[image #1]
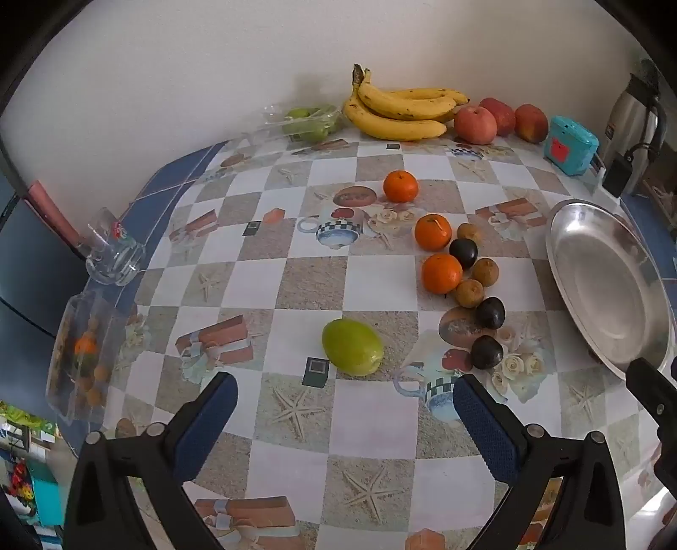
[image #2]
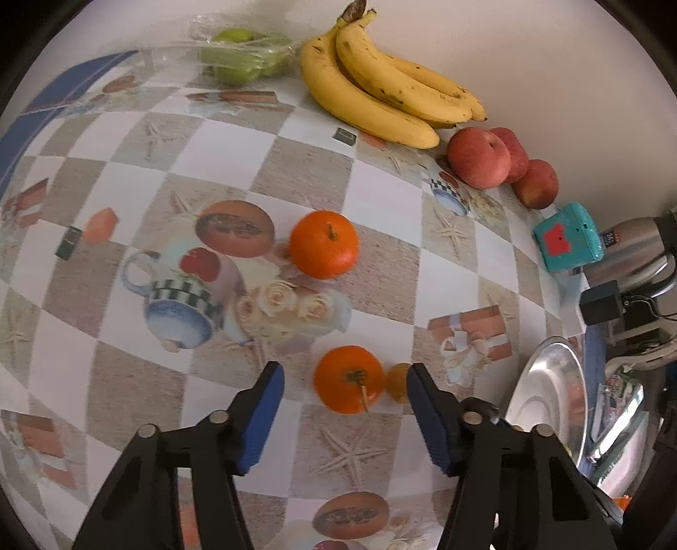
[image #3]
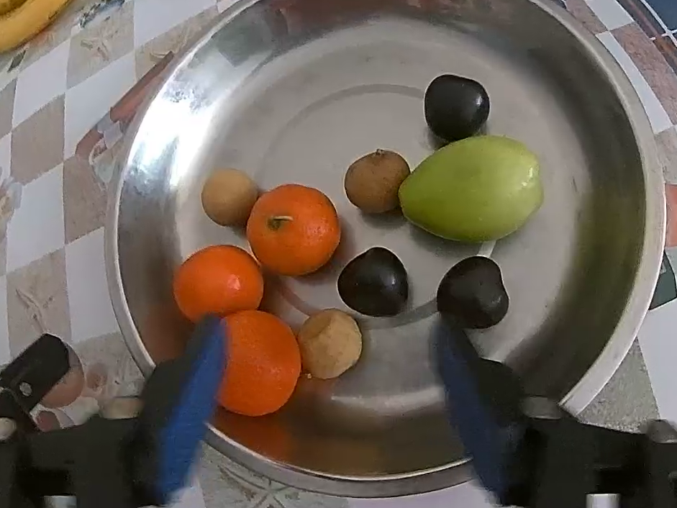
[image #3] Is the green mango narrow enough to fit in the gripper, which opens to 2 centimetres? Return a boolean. False
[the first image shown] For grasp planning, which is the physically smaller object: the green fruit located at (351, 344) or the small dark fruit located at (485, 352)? The small dark fruit.
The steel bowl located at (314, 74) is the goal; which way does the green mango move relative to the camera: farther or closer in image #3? Farther.
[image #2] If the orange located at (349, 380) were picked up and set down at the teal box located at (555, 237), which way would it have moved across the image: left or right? Right.
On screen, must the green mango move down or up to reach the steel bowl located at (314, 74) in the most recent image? Up.
